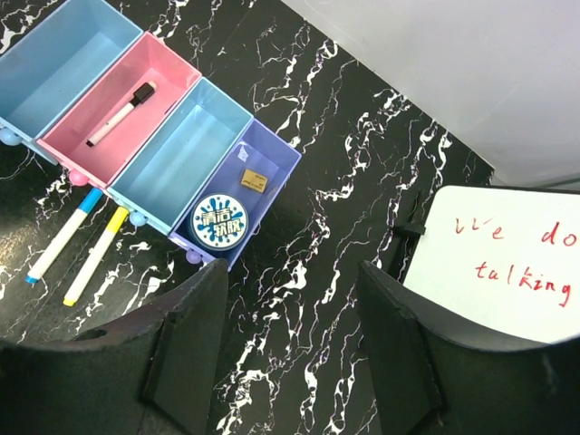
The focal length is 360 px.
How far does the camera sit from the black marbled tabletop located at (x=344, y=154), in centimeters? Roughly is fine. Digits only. 54
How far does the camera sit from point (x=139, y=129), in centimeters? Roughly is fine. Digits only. 44
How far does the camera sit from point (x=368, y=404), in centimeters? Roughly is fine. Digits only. 51
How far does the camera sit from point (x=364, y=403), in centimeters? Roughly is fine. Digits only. 51
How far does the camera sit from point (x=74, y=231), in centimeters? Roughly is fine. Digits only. 40
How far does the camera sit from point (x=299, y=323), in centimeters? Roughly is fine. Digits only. 49
